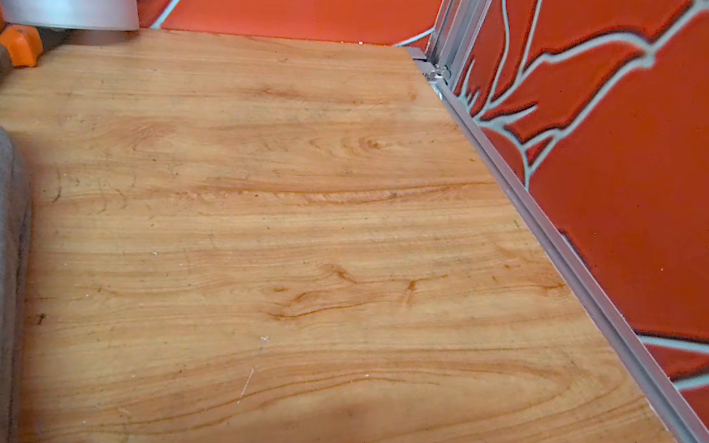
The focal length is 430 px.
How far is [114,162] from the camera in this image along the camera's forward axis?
0.28 meters

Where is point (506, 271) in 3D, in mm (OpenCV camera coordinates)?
(105, 35, 313)

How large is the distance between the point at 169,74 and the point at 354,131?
172 mm

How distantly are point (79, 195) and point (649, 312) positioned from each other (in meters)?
0.38

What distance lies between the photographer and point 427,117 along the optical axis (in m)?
0.46

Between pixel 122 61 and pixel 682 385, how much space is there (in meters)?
0.48

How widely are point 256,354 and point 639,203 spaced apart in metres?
0.28

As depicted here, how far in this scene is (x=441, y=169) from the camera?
39.2 centimetres

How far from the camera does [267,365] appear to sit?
199 mm

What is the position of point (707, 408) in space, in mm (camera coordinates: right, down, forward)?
(216, 109, 276)

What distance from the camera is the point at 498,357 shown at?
0.25 m

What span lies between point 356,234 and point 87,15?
0.28 meters

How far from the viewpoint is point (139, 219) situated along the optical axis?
0.24m

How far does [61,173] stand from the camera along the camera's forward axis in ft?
0.84

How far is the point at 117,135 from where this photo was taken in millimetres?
300

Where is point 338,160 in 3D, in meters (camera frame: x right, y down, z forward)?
(-0.015, -0.042, 0.350)

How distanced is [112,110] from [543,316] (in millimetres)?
336

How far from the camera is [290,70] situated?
0.45 metres

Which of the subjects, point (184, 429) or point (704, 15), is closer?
point (184, 429)

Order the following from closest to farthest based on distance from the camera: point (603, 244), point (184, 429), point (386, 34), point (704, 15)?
1. point (184, 429)
2. point (704, 15)
3. point (603, 244)
4. point (386, 34)

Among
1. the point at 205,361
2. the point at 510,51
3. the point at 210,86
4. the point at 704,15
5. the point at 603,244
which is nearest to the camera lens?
the point at 205,361

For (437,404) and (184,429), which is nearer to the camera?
(184,429)

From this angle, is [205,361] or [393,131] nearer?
[205,361]
